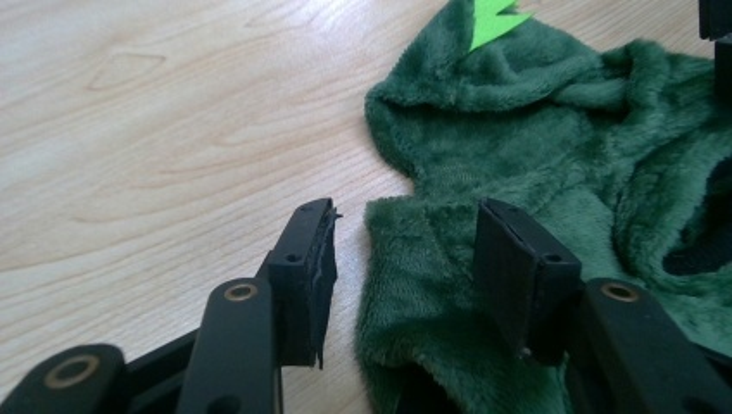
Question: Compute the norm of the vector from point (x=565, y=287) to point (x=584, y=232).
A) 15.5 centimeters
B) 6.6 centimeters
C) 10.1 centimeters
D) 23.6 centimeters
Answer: B

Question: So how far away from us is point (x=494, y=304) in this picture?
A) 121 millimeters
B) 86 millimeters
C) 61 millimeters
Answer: B

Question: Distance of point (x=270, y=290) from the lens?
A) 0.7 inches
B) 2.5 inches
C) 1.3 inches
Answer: B

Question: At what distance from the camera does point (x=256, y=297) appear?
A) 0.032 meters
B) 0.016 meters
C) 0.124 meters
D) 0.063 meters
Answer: D

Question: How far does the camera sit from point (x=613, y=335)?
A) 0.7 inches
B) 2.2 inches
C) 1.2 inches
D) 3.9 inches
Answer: B

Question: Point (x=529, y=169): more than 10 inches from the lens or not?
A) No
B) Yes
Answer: A

